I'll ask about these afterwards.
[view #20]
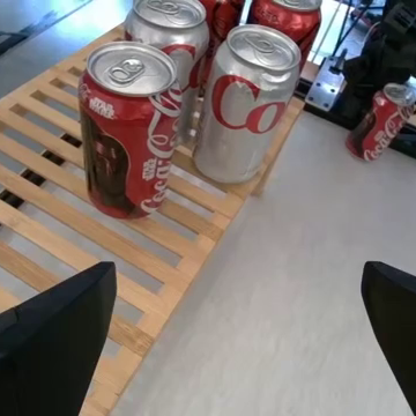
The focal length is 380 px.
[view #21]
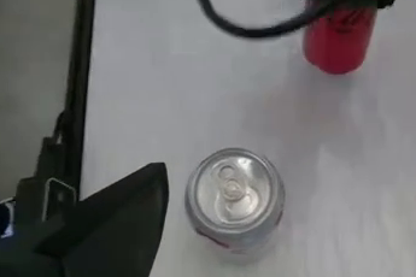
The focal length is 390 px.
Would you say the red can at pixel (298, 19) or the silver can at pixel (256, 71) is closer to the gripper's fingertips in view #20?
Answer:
silver can
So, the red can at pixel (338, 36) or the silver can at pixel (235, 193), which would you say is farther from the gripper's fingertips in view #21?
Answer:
red can
